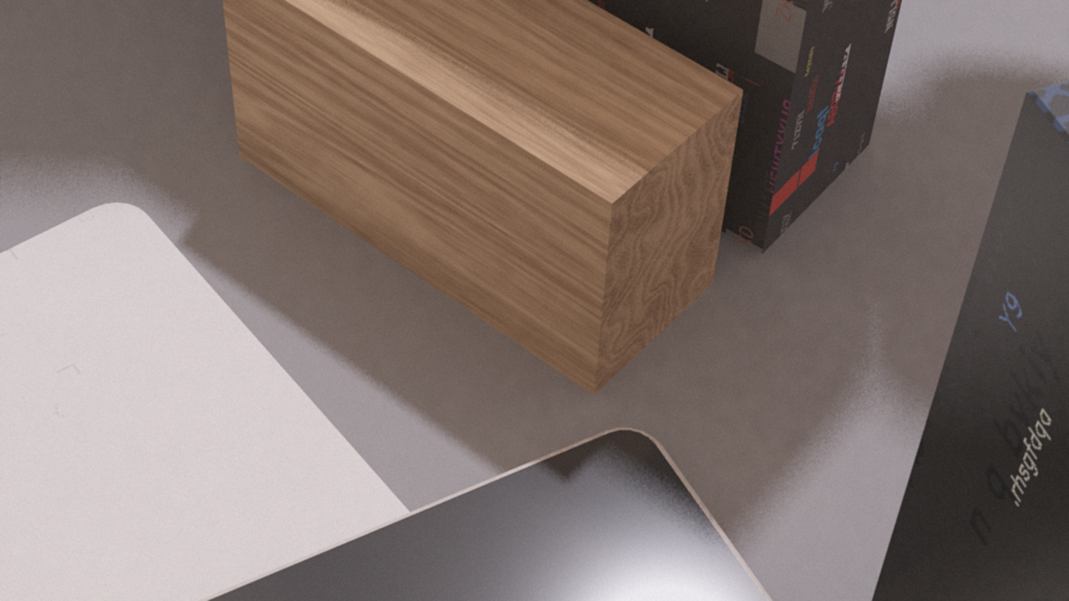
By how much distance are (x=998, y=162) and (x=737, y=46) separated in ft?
0.380

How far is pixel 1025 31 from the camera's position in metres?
0.636

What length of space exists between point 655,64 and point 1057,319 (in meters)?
0.201

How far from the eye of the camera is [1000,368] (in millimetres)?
350

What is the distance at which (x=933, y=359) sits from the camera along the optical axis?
0.547m

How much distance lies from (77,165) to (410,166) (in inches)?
4.50

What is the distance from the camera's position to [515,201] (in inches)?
19.88

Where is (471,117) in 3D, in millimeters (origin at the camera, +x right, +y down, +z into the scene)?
(-16, -46, 496)

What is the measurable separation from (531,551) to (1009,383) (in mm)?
172

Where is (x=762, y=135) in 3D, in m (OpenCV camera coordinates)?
(0.061, -0.044, 0.538)

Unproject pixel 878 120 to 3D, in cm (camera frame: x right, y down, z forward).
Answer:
(10.5, -5.5, 60.7)

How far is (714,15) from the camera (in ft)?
1.712

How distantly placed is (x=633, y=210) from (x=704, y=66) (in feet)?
0.213

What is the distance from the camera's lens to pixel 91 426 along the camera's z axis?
521mm

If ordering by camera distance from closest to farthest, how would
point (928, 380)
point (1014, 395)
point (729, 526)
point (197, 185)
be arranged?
point (1014, 395)
point (729, 526)
point (928, 380)
point (197, 185)

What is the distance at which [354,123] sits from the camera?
53.4 centimetres

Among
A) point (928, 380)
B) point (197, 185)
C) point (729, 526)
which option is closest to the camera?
point (729, 526)

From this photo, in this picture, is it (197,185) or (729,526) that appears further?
(197,185)

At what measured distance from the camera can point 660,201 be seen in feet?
1.644

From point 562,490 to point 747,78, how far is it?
0.120 m

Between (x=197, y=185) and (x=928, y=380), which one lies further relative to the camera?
(x=197, y=185)

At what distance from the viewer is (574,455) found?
0.511m

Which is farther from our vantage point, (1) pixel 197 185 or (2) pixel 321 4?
(1) pixel 197 185
